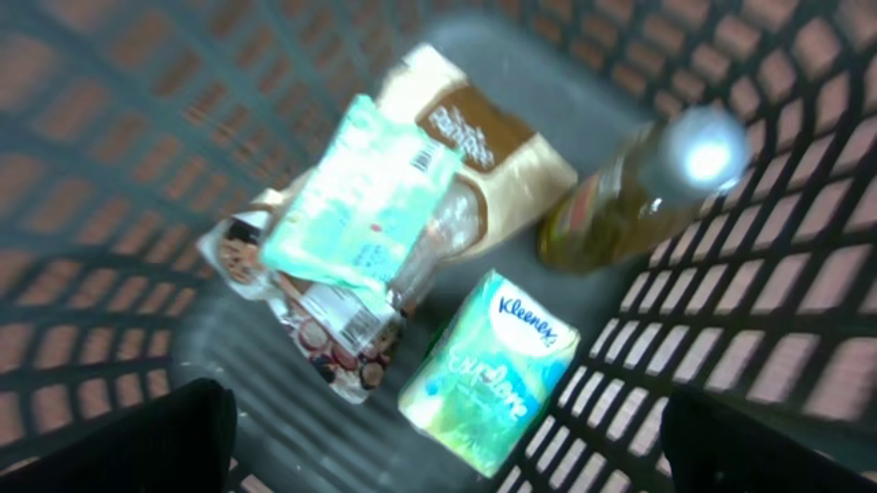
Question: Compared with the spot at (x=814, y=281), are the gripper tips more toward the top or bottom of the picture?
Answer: The gripper tips are closer to the bottom edge than the spot at (x=814, y=281).

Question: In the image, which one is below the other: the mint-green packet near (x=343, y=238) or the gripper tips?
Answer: The gripper tips appear below the mint-green packet near (x=343, y=238) in the image.

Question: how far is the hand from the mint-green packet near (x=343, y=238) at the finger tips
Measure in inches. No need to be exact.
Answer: The fingertips are 7 inches from the mint-green packet near (x=343, y=238).

